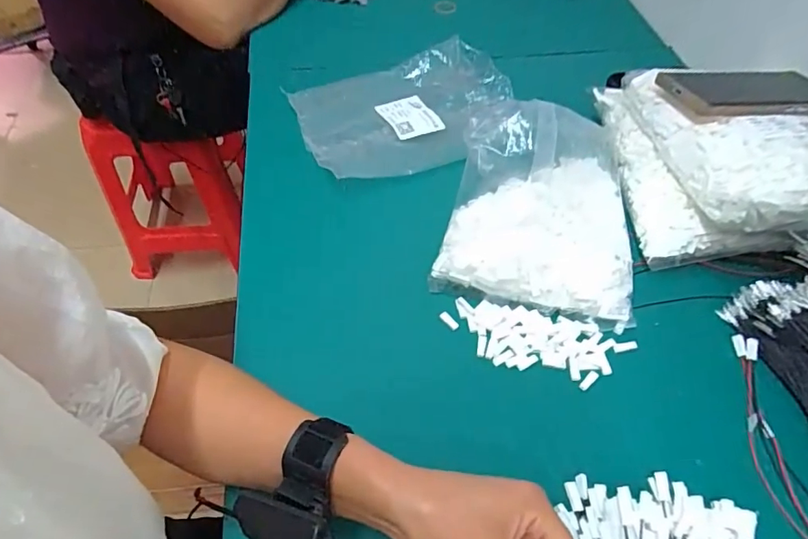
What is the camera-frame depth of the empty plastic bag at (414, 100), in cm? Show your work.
Opposite edges: (307, 150), (510, 80)
Real span across the line of sight ≈ 25.6 cm
Span in the image = √((510 − 307)² + (150 − 80)²) = 215 px
Focal length ≈ 490 px
Distance from the camera = focal length × real span ÷ span in the image = 490 × 25.6 ÷ 215 = 58.3 cm
